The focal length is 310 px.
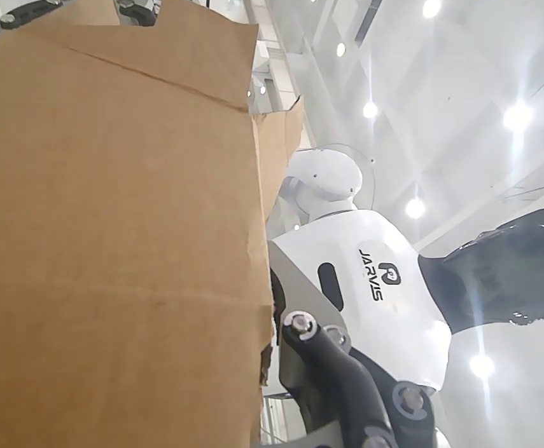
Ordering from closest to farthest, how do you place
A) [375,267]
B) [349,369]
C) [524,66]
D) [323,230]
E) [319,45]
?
[349,369] → [375,267] → [323,230] → [524,66] → [319,45]

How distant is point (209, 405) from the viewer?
0.05 meters

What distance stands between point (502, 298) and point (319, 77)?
654.1cm

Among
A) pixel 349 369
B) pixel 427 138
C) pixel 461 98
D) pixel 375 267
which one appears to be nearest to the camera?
pixel 349 369

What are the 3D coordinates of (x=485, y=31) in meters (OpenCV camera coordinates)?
(2.672, -2.413, 3.833)

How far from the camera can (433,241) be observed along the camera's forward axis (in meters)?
4.48

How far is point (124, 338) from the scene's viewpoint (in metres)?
0.05

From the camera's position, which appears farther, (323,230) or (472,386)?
(472,386)

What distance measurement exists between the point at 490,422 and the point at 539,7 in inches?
194.56

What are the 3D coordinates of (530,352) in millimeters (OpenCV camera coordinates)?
(2998, 1472, 3332)

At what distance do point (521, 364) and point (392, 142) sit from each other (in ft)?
11.52

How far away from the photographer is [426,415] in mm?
68

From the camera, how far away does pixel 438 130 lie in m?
4.44

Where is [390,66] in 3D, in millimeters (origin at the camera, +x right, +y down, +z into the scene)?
(1871, -2492, 4945)

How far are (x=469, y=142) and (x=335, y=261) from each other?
4.67 meters

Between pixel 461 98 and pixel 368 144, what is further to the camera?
pixel 368 144

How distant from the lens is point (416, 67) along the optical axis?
15.131 ft

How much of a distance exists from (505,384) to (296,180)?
14.927 feet

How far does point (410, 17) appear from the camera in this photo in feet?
14.93

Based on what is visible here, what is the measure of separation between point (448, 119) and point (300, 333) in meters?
5.11

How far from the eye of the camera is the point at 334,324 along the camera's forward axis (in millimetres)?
90

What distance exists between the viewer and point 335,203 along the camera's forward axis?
1.837ft

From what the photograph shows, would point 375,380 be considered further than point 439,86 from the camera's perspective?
No
